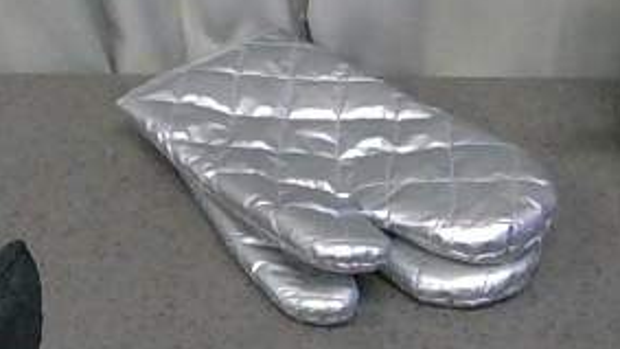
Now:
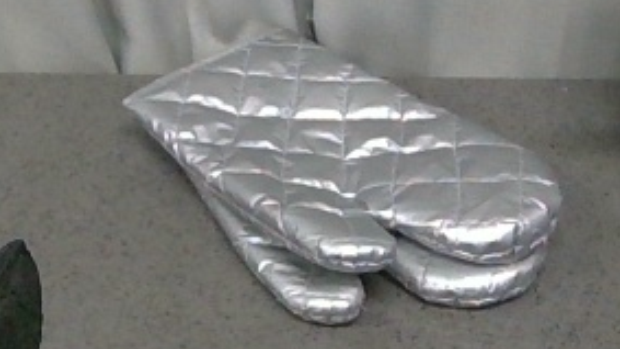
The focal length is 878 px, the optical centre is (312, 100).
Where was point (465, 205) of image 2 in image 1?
[460, 205]
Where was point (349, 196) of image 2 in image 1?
[343, 196]
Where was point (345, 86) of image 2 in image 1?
[339, 86]
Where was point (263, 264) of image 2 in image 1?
[258, 265]
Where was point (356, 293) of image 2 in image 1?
[350, 293]
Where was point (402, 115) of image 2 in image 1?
[396, 114]
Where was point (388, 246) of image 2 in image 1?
[383, 247]
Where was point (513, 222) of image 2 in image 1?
[508, 222]
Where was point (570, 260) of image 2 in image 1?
[565, 259]
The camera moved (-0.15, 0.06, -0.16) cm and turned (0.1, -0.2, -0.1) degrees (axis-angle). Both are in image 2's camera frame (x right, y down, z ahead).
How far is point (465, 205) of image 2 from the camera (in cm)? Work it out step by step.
Same point in image 1: (460, 205)
Lens distortion: small
With the camera's turn undone = (460, 205) rotated by (-0.1, 0.2, 0.1) degrees = (463, 207)
Parallax in x = 463 - 465 = -2 px, too small to triangulate
Depth ≈ 48.1 cm
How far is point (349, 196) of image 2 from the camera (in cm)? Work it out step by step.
Same point in image 1: (343, 196)
Lens distortion: small
With the camera's turn undone = (343, 196) rotated by (-0.1, 0.2, 0.1) degrees = (346, 198)
Parallax in x = 346 - 349 = -3 px, too small to triangulate
Depth ≈ 50.4 cm
